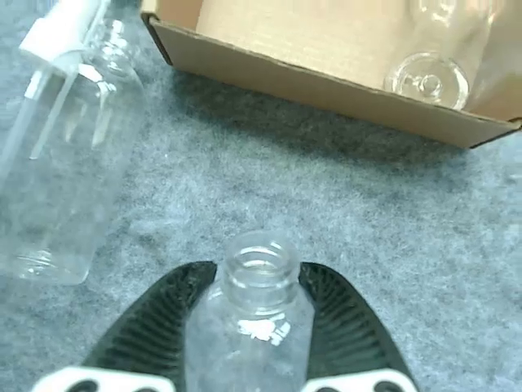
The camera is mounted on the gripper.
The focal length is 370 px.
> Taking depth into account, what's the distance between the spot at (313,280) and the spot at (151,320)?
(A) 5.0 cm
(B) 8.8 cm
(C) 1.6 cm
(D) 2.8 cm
(A)
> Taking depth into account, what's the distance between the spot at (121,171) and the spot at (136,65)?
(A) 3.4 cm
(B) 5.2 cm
(B)
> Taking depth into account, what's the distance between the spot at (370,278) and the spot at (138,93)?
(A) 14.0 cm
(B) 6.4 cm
(A)
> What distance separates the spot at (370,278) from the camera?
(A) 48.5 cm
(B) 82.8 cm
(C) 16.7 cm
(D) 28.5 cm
(C)
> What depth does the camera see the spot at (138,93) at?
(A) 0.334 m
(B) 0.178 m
(B)
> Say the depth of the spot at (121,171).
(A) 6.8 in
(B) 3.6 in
(A)
